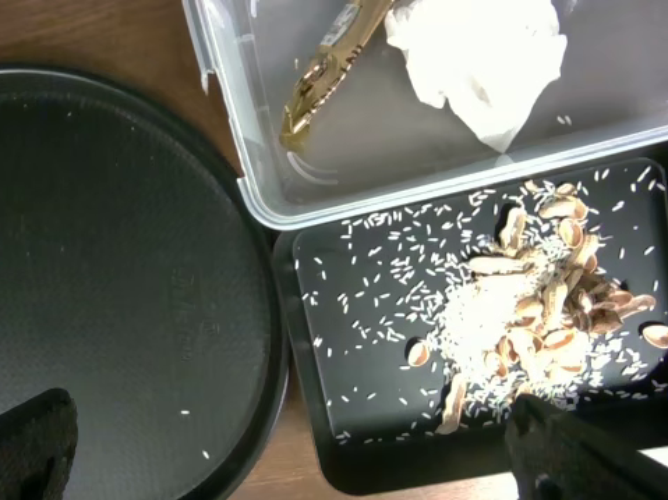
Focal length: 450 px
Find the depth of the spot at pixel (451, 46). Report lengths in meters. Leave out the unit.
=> 0.263
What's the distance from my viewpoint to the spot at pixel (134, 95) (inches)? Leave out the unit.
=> 11.1
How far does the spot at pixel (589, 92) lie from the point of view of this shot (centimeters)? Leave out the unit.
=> 30.9
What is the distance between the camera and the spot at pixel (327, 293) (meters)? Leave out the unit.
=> 0.321
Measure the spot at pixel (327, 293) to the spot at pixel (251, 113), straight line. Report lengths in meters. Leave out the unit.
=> 0.134
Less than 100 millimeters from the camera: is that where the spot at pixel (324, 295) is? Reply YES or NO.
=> NO
